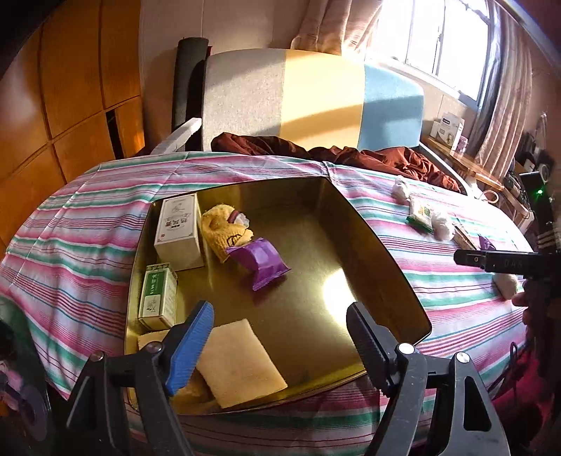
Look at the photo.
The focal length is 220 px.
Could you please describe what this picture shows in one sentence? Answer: A large tray holding boxes, a purple item and other small objects rests on a striped bed cover in a bedroom, with dark gripper fingers visible at the bottom of the view and another gripper at the right.
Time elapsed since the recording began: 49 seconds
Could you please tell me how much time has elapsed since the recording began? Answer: 49 seconds have elapsed since the recording began.
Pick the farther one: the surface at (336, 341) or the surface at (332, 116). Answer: the surface at (332, 116)
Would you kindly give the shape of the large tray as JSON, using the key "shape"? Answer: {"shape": "rectangular"}
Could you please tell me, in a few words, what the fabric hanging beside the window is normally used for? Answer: Covering the window
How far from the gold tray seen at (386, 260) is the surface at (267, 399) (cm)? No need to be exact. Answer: 19 centimetres
